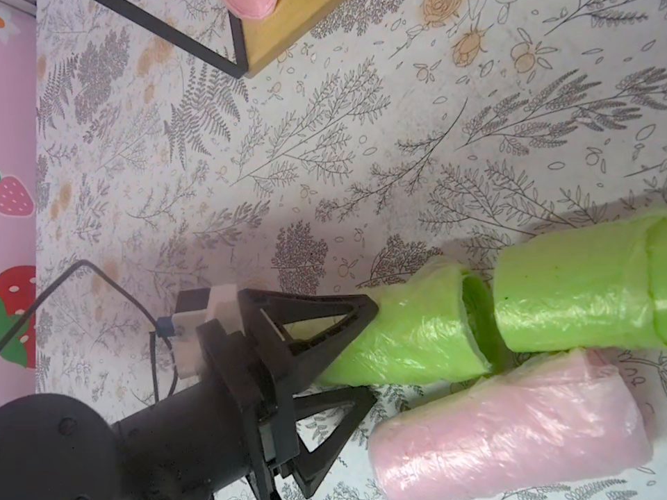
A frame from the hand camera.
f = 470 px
If a crop box centered on the green roll at pixel [432, 338] were slid until it was centered on the outermost pink roll at pixel [543, 425], would it slide right or left?
(A) right
(B) left
Answer: A
Going to the green roll at pixel [432, 338] after the outermost pink roll at pixel [543, 425], would the gripper head right or left?
(A) right
(B) left
Answer: B
